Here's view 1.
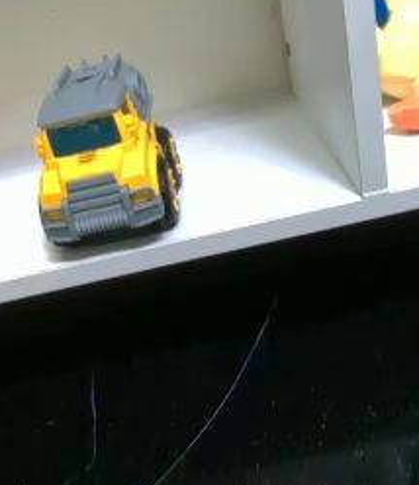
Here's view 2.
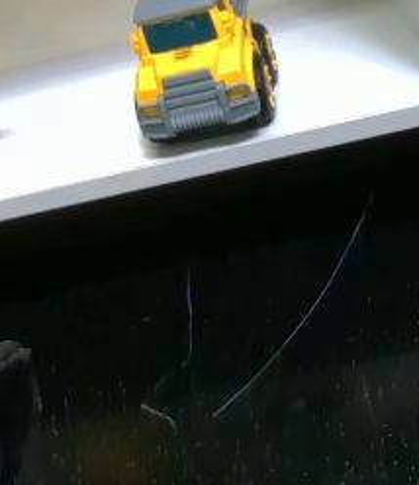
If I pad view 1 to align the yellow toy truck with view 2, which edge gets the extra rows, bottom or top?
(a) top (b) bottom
b
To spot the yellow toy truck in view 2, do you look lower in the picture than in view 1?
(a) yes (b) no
b
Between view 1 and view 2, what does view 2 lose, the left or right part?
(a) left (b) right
b
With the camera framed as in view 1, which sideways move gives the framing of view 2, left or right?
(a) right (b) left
b
